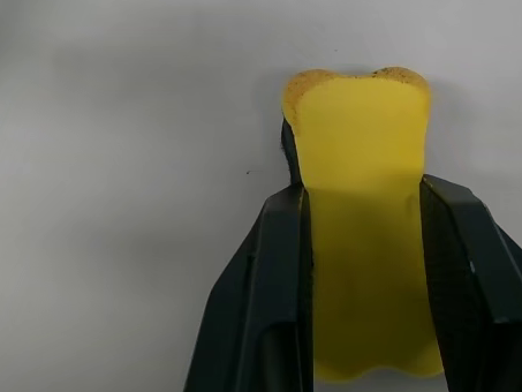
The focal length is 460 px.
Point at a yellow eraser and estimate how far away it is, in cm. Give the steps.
Location: (365, 121)
Edges: (355, 77), (368, 370)
Size in pixels = √((368 − 355)² + (370 − 77)²) = 293 px
Physical size ≈ 6.1 cm
Distance from the camera = focal length × physical size ÷ size in pixels = 460 × 6.1 ÷ 293 = 9.6 cm
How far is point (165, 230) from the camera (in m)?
0.109
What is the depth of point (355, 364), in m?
0.088
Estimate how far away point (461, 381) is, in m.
0.069
